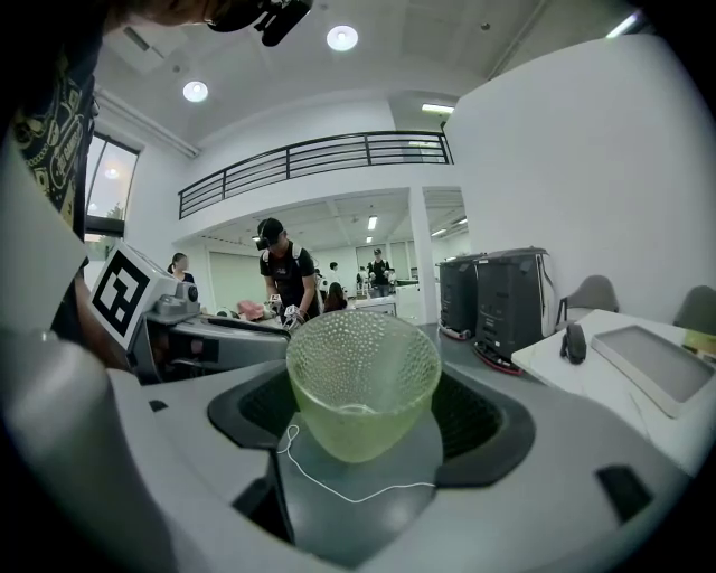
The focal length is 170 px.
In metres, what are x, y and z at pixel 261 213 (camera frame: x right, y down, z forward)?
(-1.853, -1.297, 2.713)

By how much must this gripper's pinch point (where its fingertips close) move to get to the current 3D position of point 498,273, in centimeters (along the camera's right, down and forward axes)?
(119.3, -13.9, 112.5)

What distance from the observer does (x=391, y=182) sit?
8.486 feet

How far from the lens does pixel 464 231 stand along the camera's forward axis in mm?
5915

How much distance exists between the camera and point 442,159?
2.734 metres

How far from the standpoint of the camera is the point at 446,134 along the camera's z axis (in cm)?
242.2

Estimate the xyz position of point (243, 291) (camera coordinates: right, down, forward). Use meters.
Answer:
(-4.106, 0.279, 5.152)

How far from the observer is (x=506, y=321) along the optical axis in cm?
116.2

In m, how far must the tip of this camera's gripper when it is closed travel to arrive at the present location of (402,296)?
5.802

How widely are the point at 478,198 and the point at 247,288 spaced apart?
6.899 meters

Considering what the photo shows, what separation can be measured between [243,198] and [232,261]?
299.8 cm

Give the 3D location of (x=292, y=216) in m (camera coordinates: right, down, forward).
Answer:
(-1.572, -1.522, 3.530)

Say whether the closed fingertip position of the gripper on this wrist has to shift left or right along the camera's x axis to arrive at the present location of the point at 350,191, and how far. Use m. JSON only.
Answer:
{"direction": "left", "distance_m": 0.177}

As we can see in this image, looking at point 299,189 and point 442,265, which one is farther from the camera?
point 299,189

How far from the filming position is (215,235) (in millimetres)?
3672

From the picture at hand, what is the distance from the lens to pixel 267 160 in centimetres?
266.1

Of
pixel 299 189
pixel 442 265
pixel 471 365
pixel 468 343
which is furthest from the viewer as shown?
pixel 299 189

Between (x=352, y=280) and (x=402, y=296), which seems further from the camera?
(x=352, y=280)

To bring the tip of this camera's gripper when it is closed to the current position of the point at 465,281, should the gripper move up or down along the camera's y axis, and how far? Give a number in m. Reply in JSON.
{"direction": "up", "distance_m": 0.078}

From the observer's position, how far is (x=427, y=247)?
2684 millimetres

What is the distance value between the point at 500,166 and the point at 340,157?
2615 millimetres

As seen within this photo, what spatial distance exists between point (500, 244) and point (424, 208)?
132.8 cm

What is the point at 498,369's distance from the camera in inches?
46.39

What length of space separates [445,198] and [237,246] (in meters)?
6.211

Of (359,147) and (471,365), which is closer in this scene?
(471,365)

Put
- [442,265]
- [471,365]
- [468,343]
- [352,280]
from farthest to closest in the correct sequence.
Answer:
1. [352,280]
2. [442,265]
3. [468,343]
4. [471,365]

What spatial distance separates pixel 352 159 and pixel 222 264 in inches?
183.61
